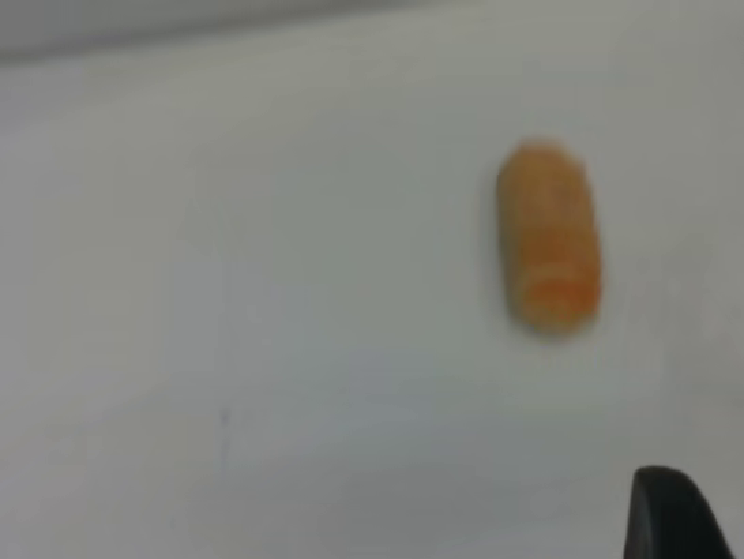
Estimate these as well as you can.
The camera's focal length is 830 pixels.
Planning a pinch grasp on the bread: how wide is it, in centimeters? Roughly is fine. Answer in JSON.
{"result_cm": 6}
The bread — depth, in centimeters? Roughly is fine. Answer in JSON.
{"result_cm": 53}
